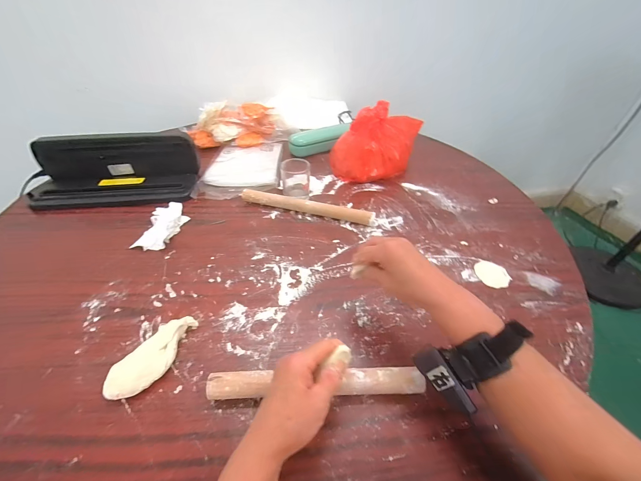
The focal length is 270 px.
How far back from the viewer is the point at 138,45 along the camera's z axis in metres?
1.234

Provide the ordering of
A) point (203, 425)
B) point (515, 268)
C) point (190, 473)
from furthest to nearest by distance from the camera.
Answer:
point (515, 268)
point (203, 425)
point (190, 473)

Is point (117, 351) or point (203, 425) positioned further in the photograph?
point (117, 351)

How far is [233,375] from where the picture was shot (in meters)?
0.317

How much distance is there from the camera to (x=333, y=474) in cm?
27.8

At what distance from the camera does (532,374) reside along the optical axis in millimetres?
237

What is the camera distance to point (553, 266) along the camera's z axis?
50.3 cm

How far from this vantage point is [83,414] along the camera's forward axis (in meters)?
0.306

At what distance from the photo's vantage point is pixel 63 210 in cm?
58.1

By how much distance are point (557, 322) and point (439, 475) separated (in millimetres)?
302

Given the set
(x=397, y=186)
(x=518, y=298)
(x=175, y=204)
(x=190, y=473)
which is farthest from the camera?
(x=397, y=186)

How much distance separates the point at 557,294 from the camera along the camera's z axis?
1.501 feet

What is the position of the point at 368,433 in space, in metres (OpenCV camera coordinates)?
(0.054, 0.217, 0.304)

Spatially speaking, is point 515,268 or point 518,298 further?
point 515,268

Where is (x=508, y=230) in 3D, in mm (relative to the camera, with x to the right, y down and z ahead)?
(399, -21, 574)

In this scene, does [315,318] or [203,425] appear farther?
[315,318]

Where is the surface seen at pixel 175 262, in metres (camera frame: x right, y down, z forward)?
(-0.258, 0.039, 0.481)

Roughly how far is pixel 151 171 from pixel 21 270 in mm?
326

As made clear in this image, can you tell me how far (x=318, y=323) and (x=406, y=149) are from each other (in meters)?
0.520

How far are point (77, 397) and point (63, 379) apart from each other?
3.6 cm

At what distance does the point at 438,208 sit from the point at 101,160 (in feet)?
2.628

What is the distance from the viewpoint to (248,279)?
45.6cm

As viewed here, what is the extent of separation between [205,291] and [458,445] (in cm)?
39.2
